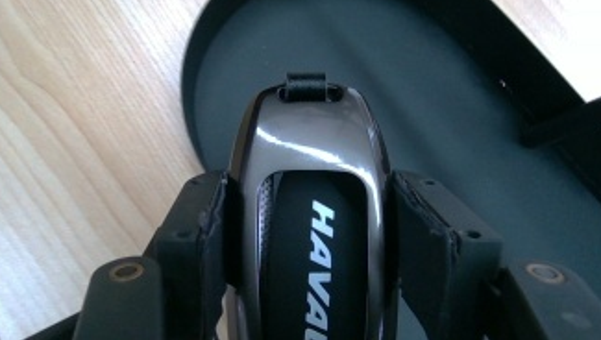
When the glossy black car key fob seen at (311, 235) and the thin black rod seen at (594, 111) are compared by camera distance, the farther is the thin black rod.
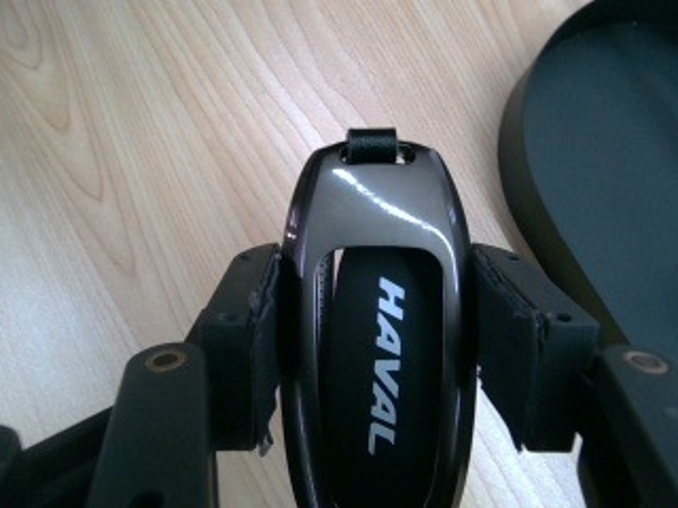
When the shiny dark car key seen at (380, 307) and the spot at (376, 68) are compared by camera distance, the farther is the spot at (376, 68).
